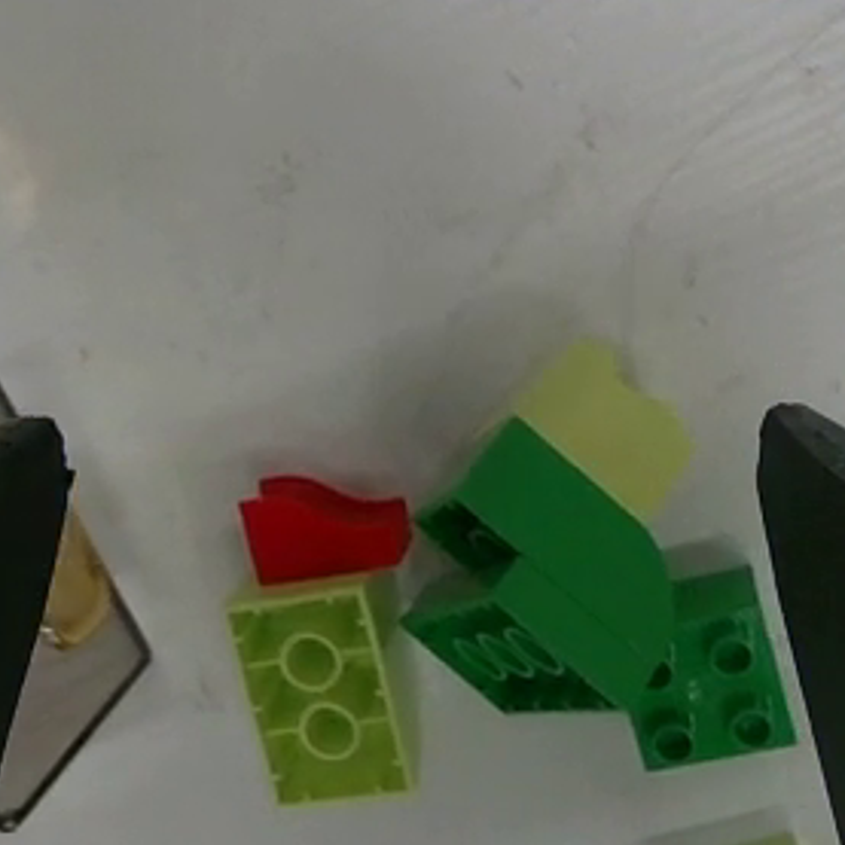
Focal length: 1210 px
Determine whether the green brick seen at (x=312, y=636) is wider than 1.3 centimetres. Reply YES or NO.
YES.

What depth does the camera see the green brick seen at (x=312, y=636) at (cm)?
~25.2 centimetres.

